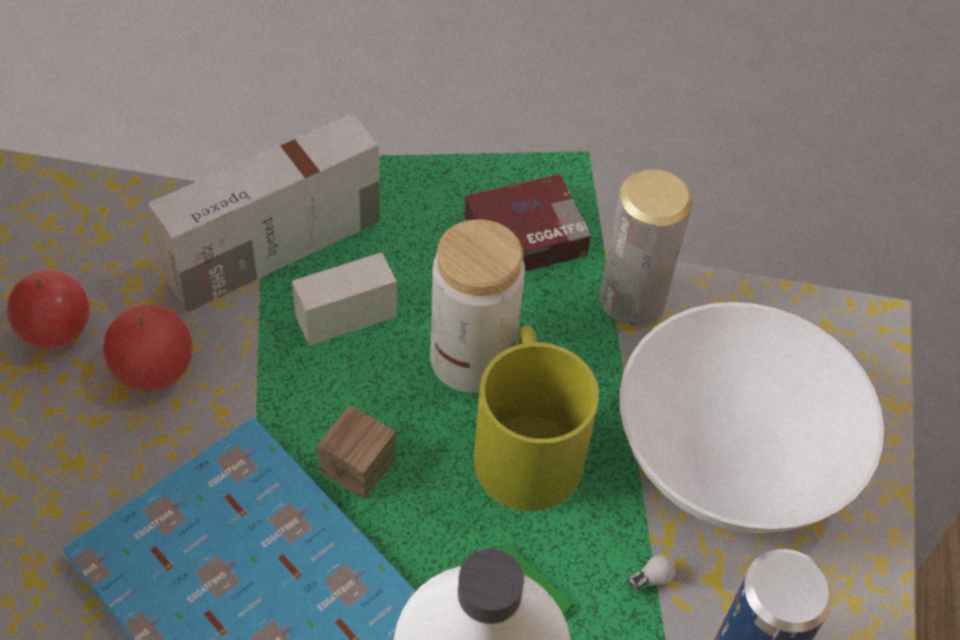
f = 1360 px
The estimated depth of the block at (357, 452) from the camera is 955 millimeters.
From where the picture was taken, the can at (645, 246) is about 992 millimeters away.
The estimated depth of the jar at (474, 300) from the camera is 936 millimeters.
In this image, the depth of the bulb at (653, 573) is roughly 937 millimeters.
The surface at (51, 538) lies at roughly 949 millimeters from the camera.
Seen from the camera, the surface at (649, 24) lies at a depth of 2366 millimeters.
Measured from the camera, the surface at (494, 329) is 965 millimeters away.
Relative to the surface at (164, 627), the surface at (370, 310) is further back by 152 millimeters.
